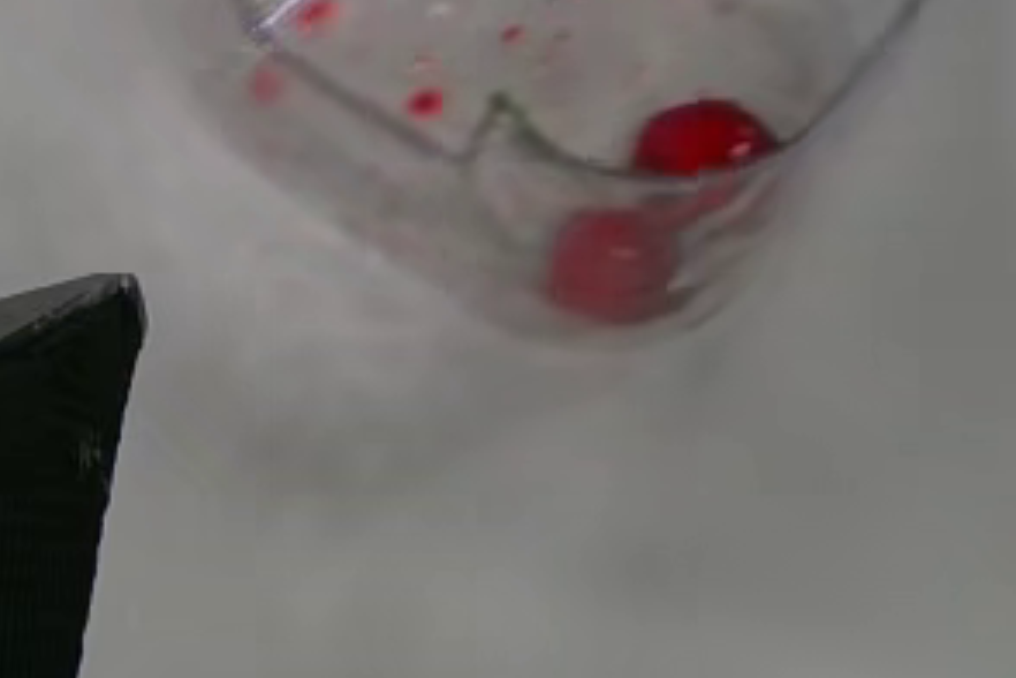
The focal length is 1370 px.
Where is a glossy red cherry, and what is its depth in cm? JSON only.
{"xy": [710, 133], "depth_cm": 30.6}
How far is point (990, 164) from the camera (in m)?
0.337
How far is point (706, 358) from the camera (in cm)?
29.7
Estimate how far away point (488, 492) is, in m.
0.276
